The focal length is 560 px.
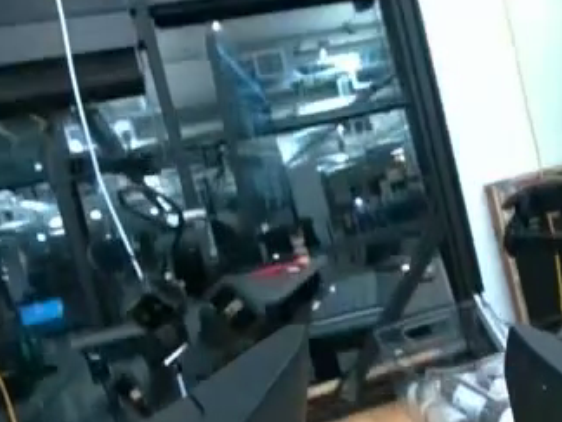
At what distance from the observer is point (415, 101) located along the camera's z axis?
31.05 inches

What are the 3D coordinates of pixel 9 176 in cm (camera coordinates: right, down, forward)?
(-152.2, -18.7, 342.2)

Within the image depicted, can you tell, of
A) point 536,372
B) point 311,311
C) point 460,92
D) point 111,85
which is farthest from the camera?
point 460,92

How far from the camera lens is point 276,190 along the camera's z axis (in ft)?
11.085

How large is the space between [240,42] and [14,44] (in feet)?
3.738

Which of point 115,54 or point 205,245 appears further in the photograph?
point 115,54

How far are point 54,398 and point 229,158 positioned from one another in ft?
5.822

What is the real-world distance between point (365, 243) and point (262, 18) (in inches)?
57.20

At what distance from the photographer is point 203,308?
0.608m

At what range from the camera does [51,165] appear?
120.2cm

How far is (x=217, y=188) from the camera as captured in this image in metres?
3.329

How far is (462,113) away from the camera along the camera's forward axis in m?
3.452

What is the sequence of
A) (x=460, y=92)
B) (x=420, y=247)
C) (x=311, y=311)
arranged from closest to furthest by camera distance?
(x=420, y=247)
(x=311, y=311)
(x=460, y=92)

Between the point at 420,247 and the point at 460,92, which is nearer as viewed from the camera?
the point at 420,247

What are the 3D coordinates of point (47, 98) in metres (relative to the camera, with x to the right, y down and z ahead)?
(-1.164, -0.562, 3.061)

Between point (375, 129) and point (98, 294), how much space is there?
2532 mm

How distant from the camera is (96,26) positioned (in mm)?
2986

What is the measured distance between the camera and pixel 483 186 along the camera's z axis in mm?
3439

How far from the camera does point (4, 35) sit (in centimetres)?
292.1

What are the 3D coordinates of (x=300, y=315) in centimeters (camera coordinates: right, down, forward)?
(4.4, 21.4, 114.4)

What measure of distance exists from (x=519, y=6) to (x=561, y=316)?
317.0cm

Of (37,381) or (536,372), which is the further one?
(37,381)

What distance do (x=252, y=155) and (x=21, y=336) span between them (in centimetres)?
173.0
